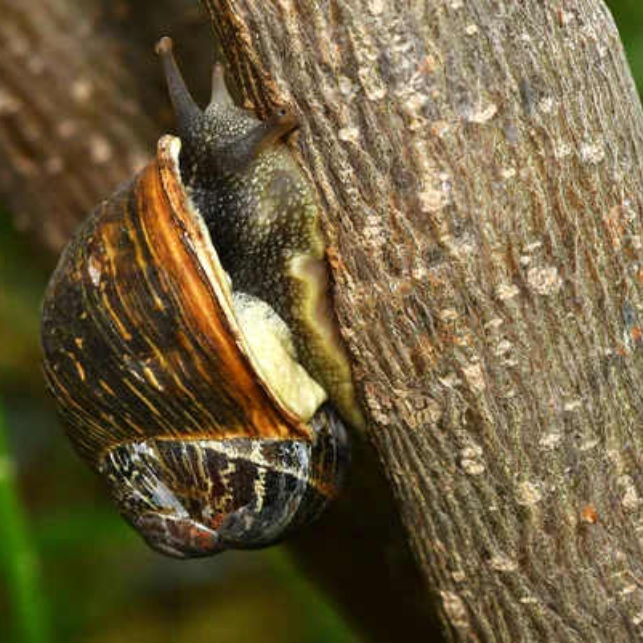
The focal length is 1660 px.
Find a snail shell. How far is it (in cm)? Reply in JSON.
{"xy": [185, 377], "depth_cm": 12.5}
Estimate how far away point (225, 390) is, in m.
0.125
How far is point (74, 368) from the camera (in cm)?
12.7
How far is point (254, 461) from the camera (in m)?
0.128
